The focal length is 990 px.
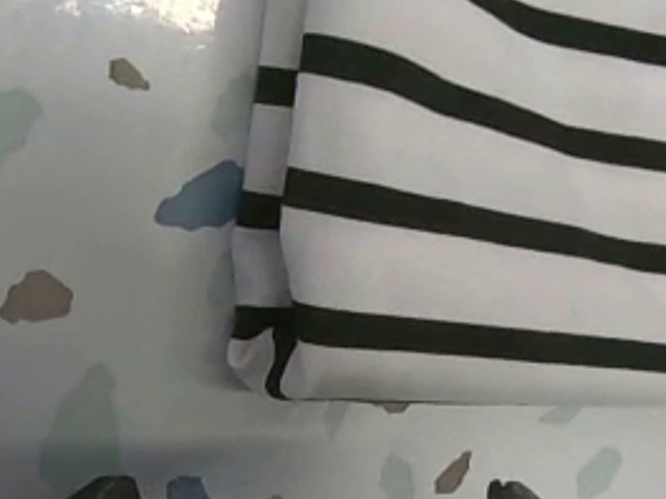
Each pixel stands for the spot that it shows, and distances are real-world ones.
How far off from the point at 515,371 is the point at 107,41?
3.20 inches

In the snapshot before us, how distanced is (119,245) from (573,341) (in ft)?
0.255

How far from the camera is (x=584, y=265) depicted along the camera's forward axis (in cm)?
16.9

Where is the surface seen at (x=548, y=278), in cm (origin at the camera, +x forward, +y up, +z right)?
(16.4, -0.5, 3.6)

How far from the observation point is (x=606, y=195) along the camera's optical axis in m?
0.174

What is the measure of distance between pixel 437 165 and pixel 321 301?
28mm

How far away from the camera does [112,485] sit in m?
0.136

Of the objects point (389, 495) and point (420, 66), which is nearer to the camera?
point (420, 66)

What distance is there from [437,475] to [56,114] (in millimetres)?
98

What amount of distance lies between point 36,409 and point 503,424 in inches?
3.66

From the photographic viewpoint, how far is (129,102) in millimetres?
143

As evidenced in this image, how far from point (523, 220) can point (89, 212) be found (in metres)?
0.069

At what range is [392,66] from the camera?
144 millimetres

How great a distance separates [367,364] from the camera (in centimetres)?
14.6

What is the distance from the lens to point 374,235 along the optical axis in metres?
0.144

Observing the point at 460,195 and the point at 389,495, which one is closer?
the point at 460,195

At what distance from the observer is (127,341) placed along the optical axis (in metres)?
0.148

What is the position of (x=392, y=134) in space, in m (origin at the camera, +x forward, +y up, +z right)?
(0.145, 0.016, 0.009)

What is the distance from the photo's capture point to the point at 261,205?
6.02 inches

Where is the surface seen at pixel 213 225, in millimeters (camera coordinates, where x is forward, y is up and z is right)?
(153, 3, -18)

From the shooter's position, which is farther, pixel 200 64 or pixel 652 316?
pixel 652 316
